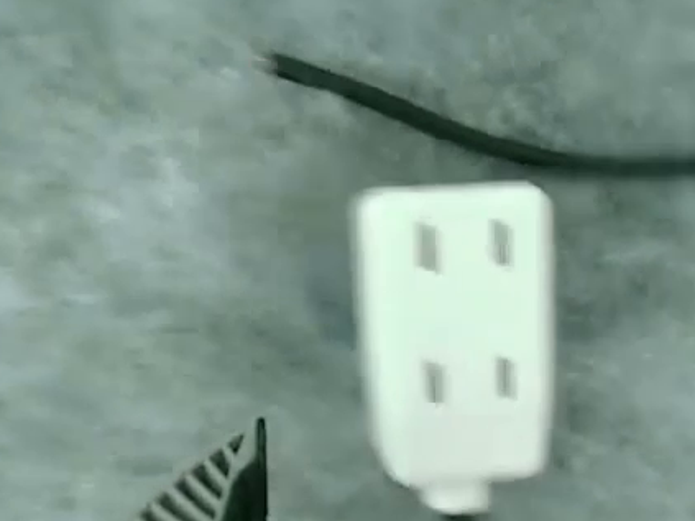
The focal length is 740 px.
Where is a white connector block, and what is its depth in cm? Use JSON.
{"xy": [452, 262], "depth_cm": 11.9}
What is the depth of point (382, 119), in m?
0.132
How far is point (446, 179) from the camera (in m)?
0.136
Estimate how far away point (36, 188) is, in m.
0.128
